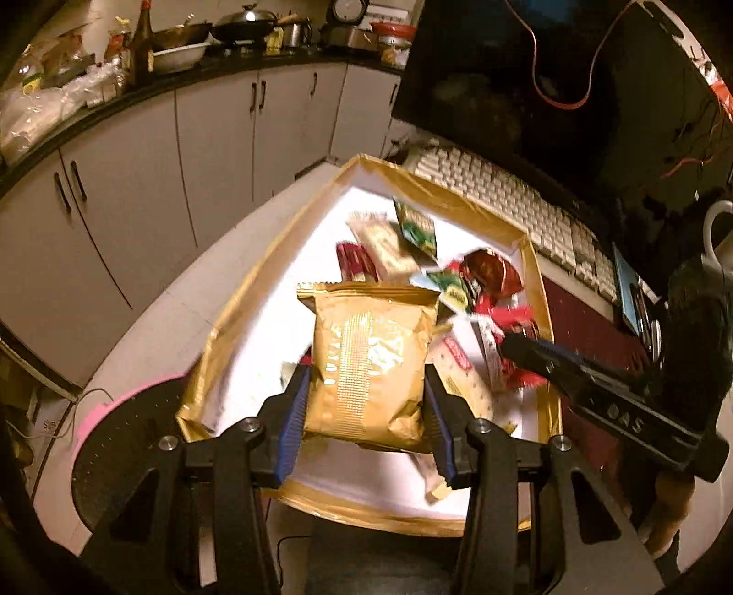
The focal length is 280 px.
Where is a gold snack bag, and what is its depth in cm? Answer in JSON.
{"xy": [369, 362], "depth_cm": 10.3}
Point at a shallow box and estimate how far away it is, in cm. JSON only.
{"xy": [458, 195], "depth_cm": 29.6}
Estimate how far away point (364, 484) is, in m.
0.139
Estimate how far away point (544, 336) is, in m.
0.207
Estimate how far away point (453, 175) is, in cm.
34.9
